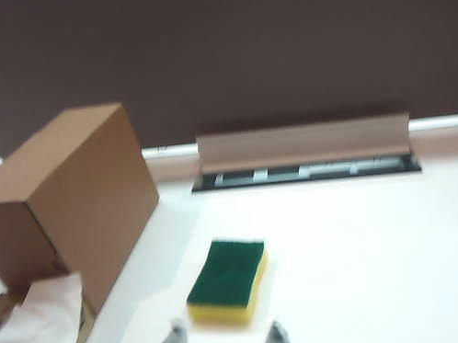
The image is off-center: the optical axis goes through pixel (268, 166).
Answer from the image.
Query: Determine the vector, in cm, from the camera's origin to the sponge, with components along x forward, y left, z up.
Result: (47.4, 4.5, -13.0)
